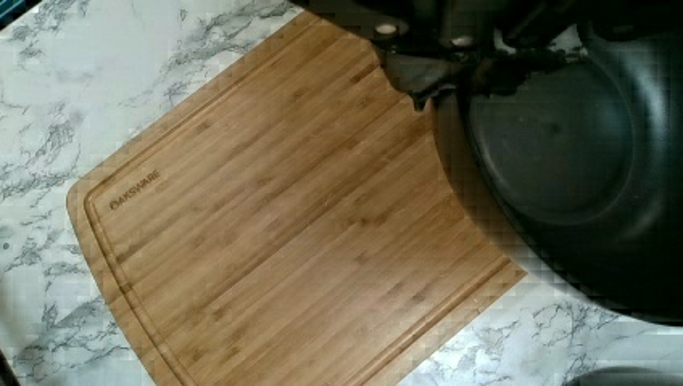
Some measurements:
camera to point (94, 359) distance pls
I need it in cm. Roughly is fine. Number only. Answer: 42
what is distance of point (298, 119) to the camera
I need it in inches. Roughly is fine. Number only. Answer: 17
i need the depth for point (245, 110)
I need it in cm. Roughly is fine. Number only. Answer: 44
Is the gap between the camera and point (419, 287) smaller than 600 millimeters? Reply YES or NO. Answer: YES
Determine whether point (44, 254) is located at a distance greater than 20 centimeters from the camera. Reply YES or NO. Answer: YES
